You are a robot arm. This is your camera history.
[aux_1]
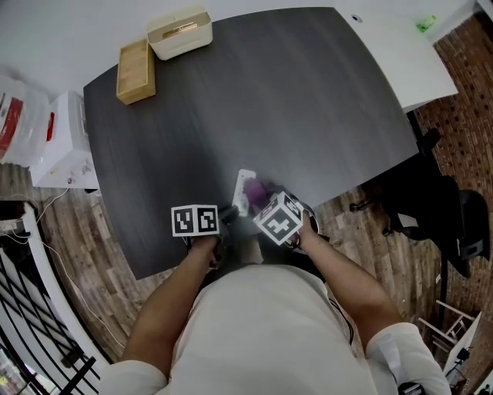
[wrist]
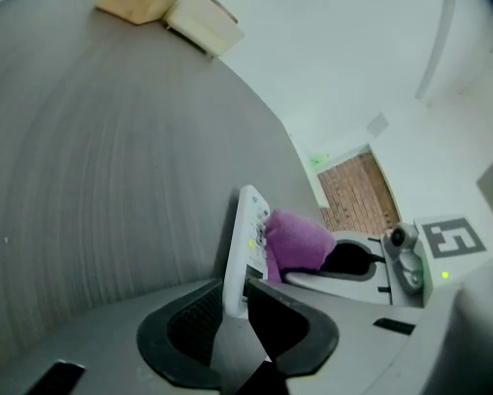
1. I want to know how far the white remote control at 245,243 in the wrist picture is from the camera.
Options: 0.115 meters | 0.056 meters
0.115 meters
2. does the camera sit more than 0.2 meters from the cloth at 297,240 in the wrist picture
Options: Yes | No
No
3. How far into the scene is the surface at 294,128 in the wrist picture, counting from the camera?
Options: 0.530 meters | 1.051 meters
1.051 meters
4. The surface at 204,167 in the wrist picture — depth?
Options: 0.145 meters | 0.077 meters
0.145 meters
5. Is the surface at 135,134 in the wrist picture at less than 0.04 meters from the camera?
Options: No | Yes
No
